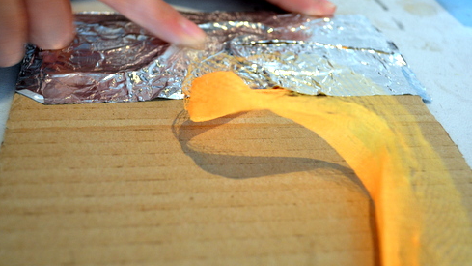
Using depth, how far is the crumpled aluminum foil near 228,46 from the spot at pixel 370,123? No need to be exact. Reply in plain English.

Going straight from the crumpled aluminum foil near 228,46 to the spot at pixel 370,123 covers 8 cm.

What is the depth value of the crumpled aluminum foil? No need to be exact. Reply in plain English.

The crumpled aluminum foil has a depth from the camera of 27 cm.

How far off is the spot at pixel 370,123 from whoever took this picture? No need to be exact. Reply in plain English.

From the lens, the spot at pixel 370,123 is about 23 cm away.

